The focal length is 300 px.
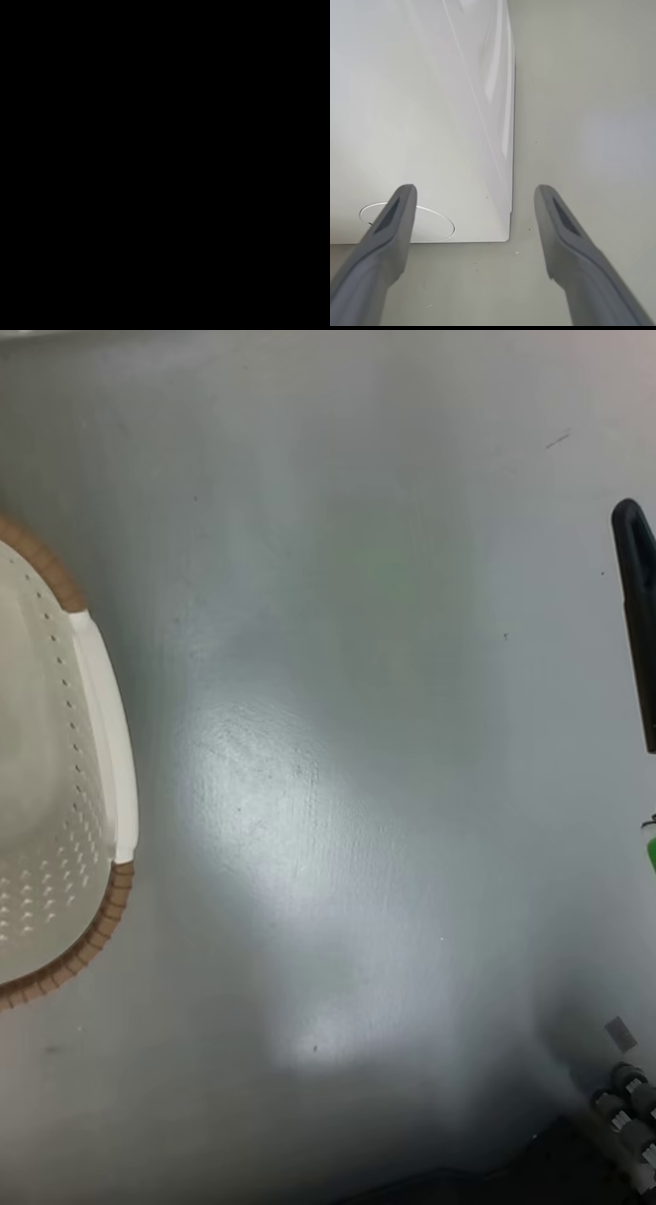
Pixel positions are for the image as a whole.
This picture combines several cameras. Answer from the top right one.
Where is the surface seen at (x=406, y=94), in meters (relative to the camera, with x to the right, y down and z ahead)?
(-0.050, -0.039, 0.166)

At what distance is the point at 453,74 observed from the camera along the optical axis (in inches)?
6.74

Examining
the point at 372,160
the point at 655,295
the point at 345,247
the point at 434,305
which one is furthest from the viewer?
the point at 345,247

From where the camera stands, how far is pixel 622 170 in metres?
0.399

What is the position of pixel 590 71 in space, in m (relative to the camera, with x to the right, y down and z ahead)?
(0.170, -0.160, 0.524)

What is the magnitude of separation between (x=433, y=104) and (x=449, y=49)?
3.3 centimetres

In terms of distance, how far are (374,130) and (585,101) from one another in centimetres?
38.0

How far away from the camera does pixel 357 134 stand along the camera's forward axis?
19.5 centimetres

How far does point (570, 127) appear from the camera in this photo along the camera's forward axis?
1.512ft

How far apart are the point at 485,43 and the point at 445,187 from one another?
140 millimetres

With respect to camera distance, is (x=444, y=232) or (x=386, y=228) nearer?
(x=386, y=228)

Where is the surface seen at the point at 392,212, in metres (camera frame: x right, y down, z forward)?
(-0.030, 0.015, 0.087)

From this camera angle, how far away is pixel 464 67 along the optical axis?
18.9 cm

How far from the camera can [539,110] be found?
497mm

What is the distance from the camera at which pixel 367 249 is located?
7.2 cm

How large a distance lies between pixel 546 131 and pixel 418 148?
0.297 m

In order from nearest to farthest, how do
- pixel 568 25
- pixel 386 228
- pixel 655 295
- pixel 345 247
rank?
1. pixel 386 228
2. pixel 655 295
3. pixel 345 247
4. pixel 568 25

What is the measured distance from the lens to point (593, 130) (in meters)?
0.448

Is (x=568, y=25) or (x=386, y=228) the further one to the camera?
(x=568, y=25)

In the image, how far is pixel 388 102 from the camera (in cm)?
17.1

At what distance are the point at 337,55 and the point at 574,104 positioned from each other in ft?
1.322

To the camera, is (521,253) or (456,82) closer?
(456,82)

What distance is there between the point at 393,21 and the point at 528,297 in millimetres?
304
